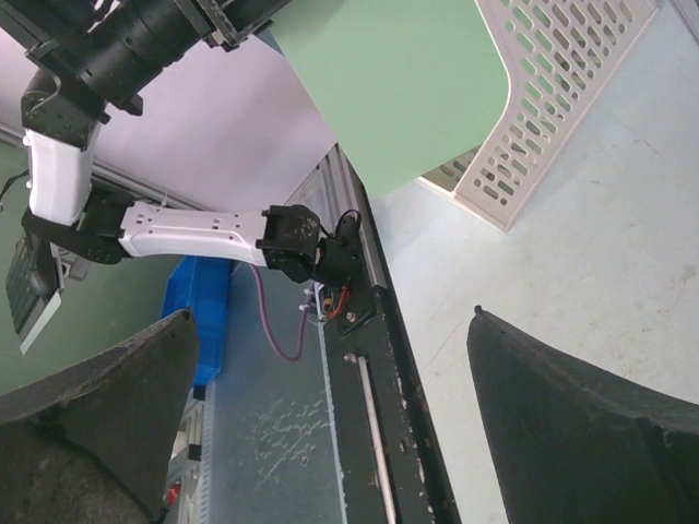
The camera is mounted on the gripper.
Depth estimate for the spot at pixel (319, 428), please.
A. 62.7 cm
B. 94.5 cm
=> A. 62.7 cm
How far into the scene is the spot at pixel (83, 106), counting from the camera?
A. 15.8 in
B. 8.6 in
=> A. 15.8 in
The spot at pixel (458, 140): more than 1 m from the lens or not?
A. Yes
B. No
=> B. No
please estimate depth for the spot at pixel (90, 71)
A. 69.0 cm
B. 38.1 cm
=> B. 38.1 cm
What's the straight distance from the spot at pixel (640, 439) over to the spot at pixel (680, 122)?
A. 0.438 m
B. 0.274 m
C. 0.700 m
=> A. 0.438 m
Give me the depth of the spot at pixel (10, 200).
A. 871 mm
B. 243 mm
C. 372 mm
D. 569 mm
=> A. 871 mm
